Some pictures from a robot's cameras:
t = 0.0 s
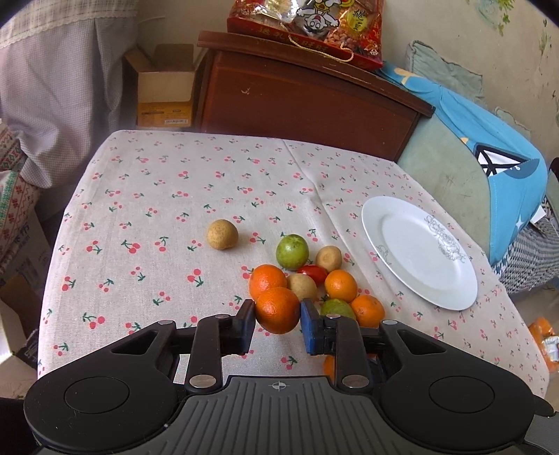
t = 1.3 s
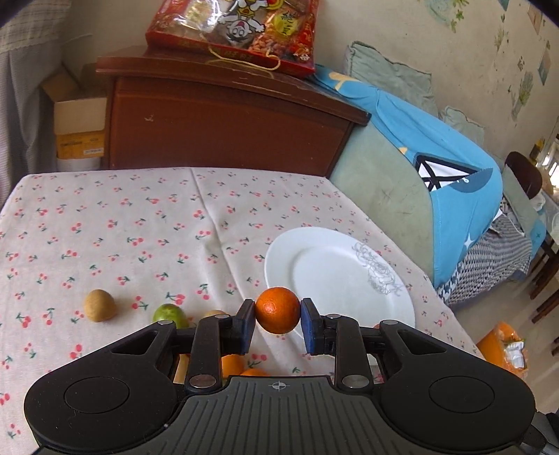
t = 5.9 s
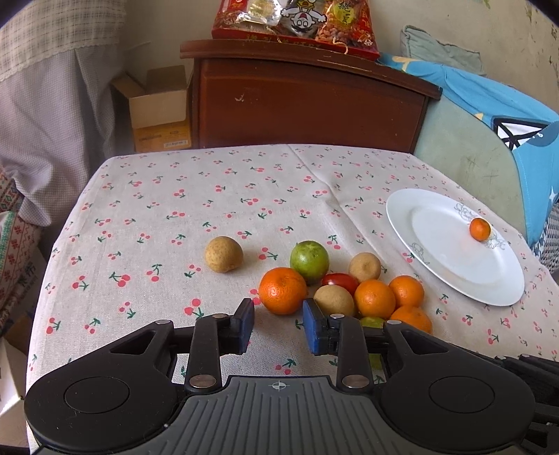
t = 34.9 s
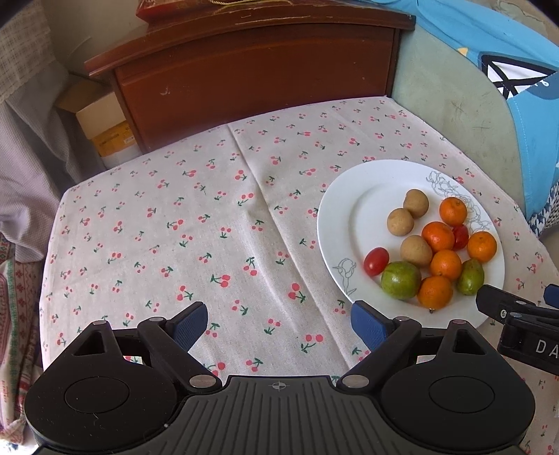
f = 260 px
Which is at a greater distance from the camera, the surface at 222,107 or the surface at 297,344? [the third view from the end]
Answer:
the surface at 222,107
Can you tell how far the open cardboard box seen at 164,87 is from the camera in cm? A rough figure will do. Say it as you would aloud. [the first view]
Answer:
forty-three centimetres
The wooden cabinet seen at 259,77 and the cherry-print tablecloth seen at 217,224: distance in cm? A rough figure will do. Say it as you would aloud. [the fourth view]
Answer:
twenty-three centimetres
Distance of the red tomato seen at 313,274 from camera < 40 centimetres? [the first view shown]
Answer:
yes
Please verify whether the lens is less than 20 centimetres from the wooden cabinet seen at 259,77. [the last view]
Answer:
no
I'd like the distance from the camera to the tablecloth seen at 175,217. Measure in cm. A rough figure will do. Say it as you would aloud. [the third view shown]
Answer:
twenty-three centimetres
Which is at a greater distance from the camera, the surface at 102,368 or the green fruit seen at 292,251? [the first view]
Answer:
the green fruit seen at 292,251
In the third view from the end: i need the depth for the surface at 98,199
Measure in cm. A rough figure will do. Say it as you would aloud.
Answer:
twenty-seven centimetres
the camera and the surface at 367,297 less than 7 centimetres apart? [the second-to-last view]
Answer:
no
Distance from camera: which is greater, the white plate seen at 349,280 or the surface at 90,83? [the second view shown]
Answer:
the surface at 90,83
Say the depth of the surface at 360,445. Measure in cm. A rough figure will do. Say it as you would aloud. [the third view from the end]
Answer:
four centimetres
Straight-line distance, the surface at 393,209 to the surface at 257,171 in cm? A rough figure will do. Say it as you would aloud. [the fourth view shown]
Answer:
fifteen centimetres
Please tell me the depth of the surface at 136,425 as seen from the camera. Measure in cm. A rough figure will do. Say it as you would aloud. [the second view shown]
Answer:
four centimetres
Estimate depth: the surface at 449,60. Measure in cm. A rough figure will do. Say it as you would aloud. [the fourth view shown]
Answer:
twenty-four centimetres
